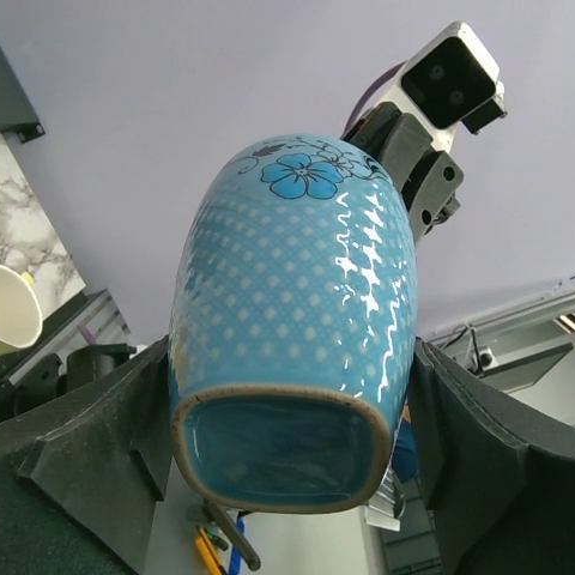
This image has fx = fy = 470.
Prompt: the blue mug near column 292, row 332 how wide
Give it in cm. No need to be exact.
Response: 6 cm

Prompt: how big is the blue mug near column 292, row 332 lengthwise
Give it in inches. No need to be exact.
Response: 4 in

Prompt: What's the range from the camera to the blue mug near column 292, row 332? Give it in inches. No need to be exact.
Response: 4 in

